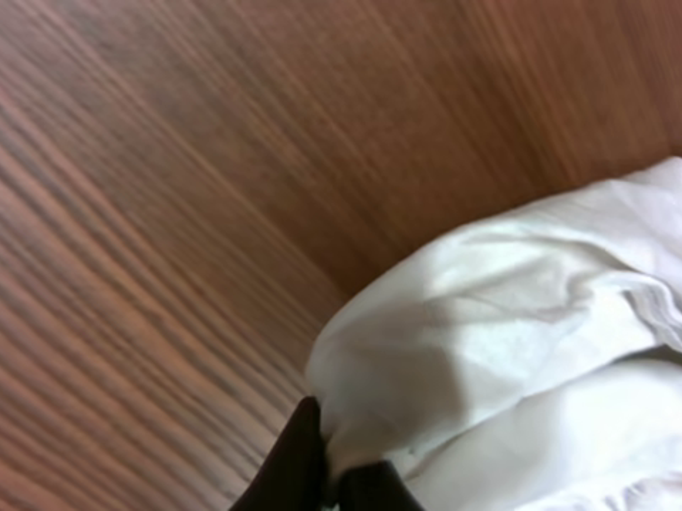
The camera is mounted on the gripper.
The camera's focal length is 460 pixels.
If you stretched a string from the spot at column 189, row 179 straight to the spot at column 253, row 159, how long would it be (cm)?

2.0 cm

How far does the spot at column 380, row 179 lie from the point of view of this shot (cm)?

15.4 cm

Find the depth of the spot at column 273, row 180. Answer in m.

0.143 m

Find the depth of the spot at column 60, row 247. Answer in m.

0.130 m

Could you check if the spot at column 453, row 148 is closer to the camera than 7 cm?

nope

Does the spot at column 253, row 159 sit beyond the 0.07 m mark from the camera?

yep

